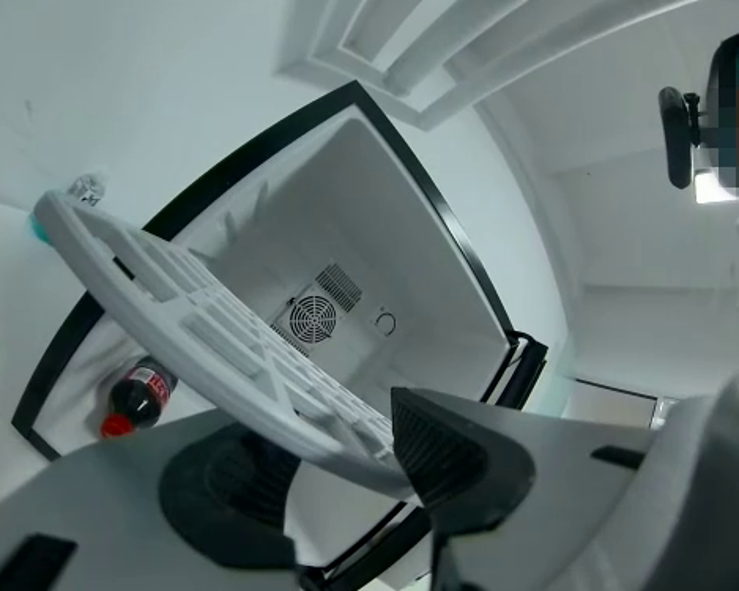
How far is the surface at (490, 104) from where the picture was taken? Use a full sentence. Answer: Looking through the camera, the surface at (490, 104) is about 4.0 feet away.
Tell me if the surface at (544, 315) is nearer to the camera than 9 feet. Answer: yes
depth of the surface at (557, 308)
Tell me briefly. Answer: The depth of the surface at (557, 308) is 5.6 feet.
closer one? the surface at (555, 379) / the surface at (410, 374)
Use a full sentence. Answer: Of the surface at (555, 379) and the surface at (410, 374), nearest the camera position is the surface at (410, 374).
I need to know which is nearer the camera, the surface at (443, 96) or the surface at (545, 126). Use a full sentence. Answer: From the camera's viewpoint, the closer of the surface at (443, 96) and the surface at (545, 126) is the surface at (443, 96).
